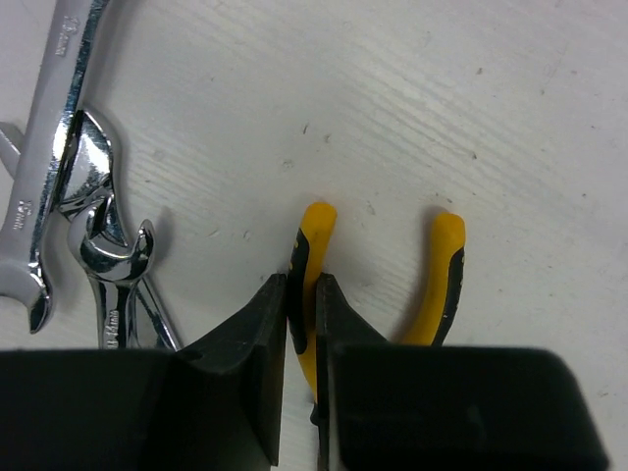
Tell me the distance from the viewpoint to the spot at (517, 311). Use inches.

5.9 in

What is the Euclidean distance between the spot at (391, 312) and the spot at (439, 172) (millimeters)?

57 mm

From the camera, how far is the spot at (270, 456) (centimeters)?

9.3 cm

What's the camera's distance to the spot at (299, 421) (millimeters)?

166 mm

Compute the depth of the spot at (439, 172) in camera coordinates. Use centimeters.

13.2 cm

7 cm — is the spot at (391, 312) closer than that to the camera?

no

